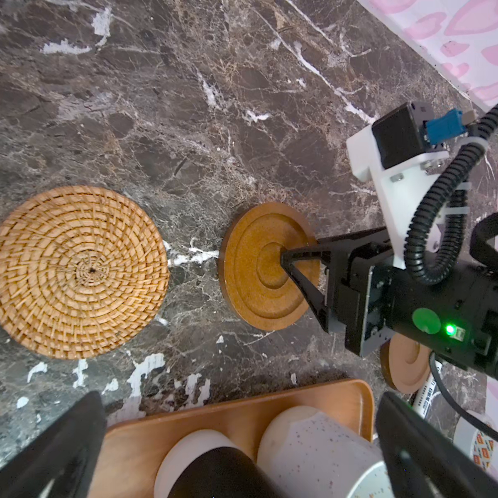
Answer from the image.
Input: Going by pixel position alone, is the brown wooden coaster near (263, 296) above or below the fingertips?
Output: In the photo, the brown wooden coaster near (263, 296) is above the fingertips.
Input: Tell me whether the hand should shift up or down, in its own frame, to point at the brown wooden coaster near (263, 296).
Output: Shift down.
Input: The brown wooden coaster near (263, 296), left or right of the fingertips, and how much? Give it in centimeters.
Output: 2.2 centimeters right, more or less.
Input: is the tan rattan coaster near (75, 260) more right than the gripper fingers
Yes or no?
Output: no
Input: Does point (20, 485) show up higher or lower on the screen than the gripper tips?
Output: Point (20, 485) is lower in the picture.
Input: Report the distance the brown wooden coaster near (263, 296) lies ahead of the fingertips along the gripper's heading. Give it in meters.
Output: That'd be 0.143 meters.
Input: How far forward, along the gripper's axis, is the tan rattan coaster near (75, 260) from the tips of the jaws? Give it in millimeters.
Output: 96 millimeters ahead.
